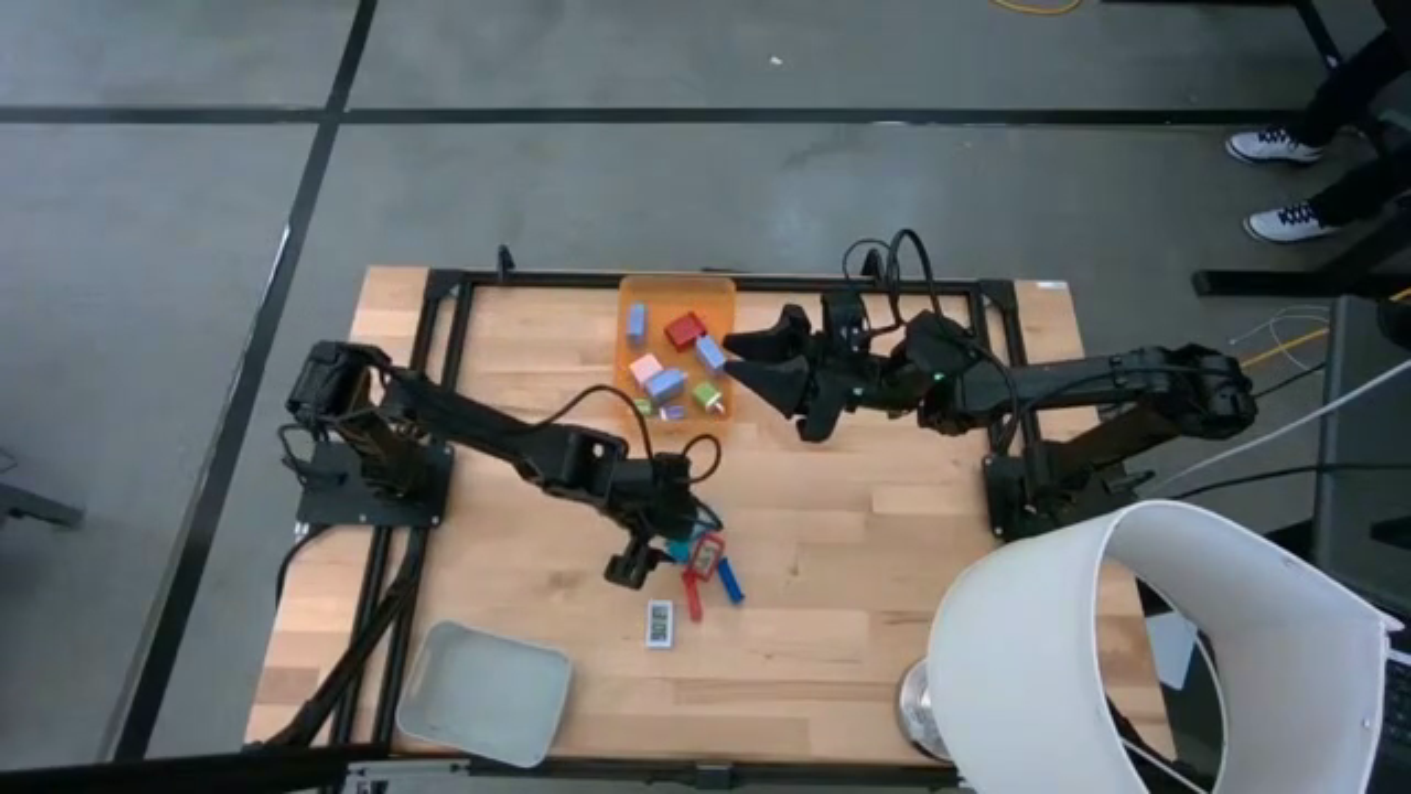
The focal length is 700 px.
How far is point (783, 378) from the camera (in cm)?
66.8
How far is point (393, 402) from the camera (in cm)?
66.6
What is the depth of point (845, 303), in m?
0.663
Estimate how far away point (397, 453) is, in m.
0.890
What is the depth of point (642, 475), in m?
0.757
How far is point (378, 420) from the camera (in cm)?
68.3
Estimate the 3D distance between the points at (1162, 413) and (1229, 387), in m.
0.065
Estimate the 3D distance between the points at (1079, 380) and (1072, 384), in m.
0.007
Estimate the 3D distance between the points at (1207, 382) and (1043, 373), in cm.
15.4
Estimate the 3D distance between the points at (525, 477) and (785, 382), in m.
0.304
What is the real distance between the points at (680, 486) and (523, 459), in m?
0.176
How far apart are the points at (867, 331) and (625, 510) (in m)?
0.368
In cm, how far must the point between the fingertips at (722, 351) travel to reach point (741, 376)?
3.9
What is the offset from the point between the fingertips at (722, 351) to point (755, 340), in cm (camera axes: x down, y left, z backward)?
-1.3, -3.5, -2.9
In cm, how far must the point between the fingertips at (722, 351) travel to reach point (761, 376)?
5.3
